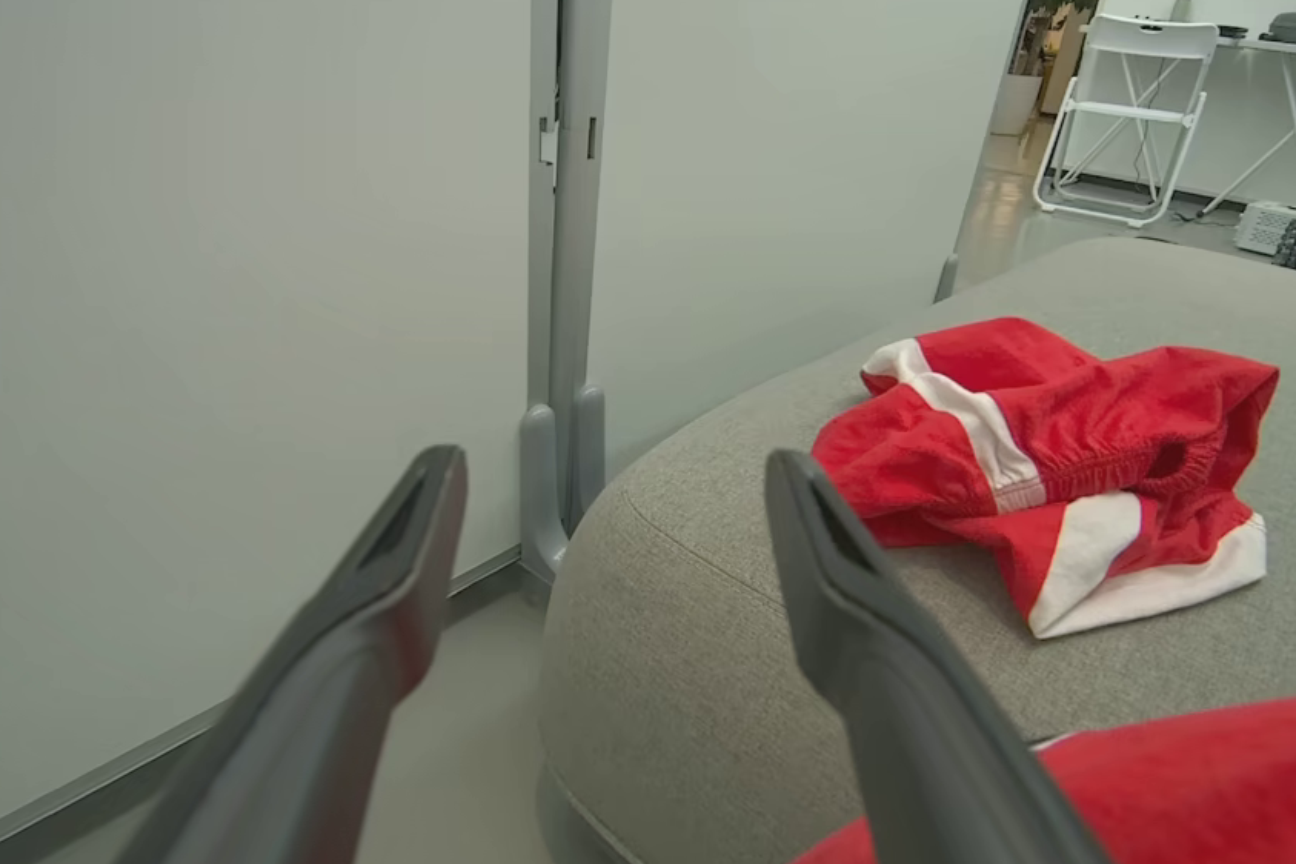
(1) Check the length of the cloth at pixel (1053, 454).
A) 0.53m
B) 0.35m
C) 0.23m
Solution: C
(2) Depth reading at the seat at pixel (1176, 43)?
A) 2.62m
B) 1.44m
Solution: A
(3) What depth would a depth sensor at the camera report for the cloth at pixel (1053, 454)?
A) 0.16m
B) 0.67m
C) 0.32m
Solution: C
